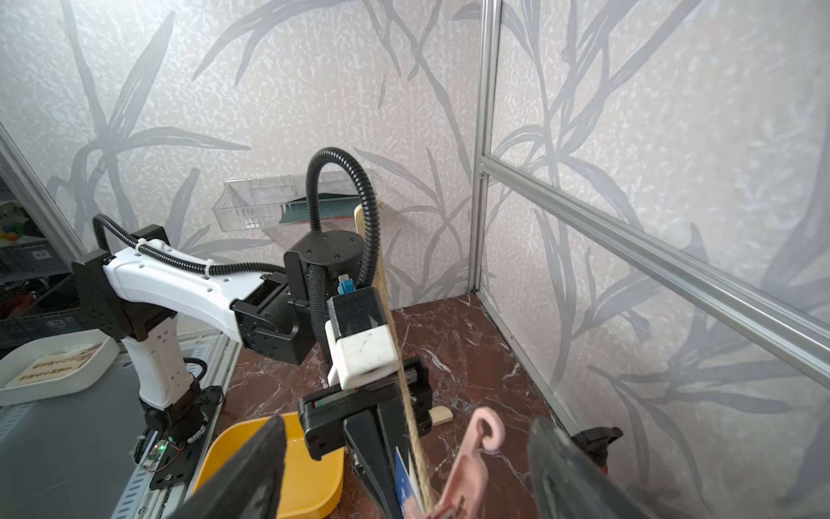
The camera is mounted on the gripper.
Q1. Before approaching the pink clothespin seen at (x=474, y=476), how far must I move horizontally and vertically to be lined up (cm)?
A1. 2.6cm right / 3.3cm down.

